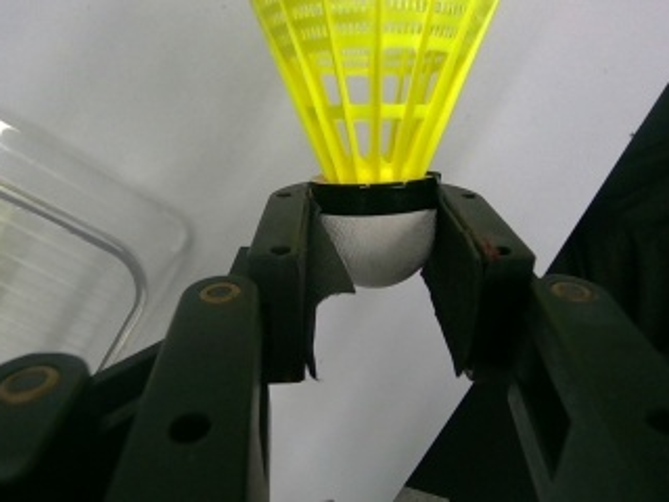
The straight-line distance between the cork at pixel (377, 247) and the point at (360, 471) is 0.15 m.
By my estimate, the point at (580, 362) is 0.06 m from the camera.
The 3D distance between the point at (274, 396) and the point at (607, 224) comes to 0.23 m.
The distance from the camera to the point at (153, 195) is 0.16 m.
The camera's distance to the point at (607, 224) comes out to 0.28 m.
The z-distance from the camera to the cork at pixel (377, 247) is 0.10 m.
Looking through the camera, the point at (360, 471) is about 0.20 m away.
